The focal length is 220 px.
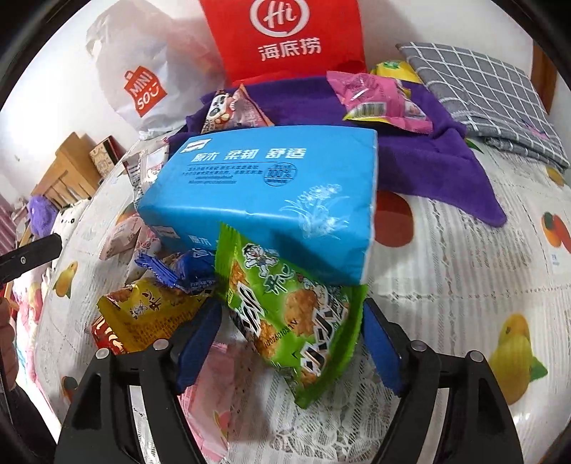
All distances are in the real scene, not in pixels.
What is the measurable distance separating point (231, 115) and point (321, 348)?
0.254 m

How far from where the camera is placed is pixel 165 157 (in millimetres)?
190

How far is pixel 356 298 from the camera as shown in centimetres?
10.6

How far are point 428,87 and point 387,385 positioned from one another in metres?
0.335

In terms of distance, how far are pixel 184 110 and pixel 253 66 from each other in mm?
149

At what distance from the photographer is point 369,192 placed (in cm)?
9.2

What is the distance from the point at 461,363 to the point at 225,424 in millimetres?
121

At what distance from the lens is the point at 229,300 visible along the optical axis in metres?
0.103

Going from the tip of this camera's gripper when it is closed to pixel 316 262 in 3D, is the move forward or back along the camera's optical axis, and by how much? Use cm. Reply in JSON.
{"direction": "back", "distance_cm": 2.0}

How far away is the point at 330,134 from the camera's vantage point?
4.64 inches

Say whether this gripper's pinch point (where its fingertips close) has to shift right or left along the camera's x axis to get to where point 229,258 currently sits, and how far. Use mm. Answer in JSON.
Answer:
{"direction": "left", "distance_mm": 30}

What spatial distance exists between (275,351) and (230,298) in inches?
1.34

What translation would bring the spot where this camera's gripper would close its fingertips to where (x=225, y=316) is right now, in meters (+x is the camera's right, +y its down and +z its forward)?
(-0.043, 0.011, 0.003)

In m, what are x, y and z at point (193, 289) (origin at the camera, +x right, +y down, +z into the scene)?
(-0.053, 0.026, 0.111)

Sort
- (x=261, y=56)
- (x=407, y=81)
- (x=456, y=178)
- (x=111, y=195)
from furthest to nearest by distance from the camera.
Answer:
(x=111, y=195) → (x=261, y=56) → (x=407, y=81) → (x=456, y=178)

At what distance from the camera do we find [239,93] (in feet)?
0.730

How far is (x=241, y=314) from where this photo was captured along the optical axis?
0.322ft

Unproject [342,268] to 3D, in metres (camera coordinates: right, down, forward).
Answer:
(0.026, 0.013, 0.108)

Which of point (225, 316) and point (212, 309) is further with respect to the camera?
point (225, 316)

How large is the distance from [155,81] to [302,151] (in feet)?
1.201

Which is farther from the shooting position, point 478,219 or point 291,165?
point 478,219

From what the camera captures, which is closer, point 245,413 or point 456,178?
point 245,413

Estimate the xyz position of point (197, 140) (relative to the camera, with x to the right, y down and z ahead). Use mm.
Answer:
(-74, -82, 152)

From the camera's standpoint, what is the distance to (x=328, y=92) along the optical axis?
0.882ft

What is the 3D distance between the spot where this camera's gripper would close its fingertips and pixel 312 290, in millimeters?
42

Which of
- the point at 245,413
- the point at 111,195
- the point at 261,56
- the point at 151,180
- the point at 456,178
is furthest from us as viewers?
the point at 111,195

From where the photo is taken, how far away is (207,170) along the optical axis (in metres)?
0.121
